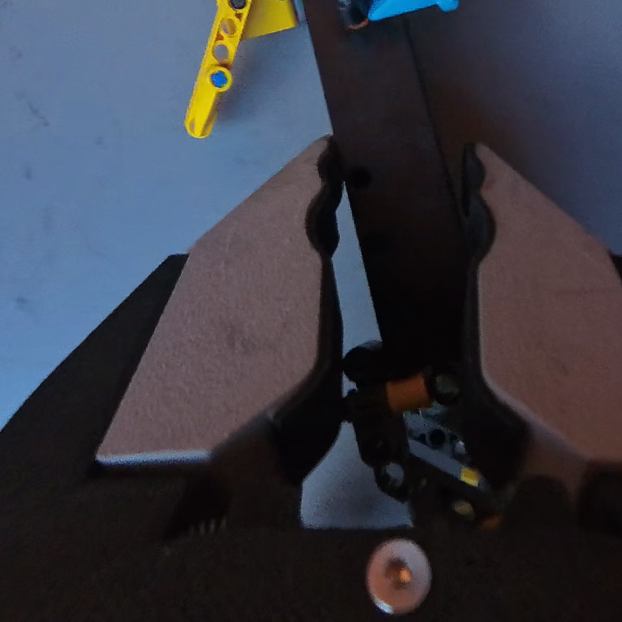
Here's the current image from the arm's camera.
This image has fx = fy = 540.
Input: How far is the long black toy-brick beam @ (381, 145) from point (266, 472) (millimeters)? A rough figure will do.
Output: approximately 77 mm
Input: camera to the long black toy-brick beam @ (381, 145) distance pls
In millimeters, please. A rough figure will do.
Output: approximately 122 mm
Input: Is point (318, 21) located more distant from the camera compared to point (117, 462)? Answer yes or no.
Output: yes
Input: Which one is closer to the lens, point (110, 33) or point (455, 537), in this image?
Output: point (455, 537)
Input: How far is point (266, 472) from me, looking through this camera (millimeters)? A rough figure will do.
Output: approximately 76 mm
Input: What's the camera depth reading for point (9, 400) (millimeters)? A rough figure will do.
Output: approximately 196 mm
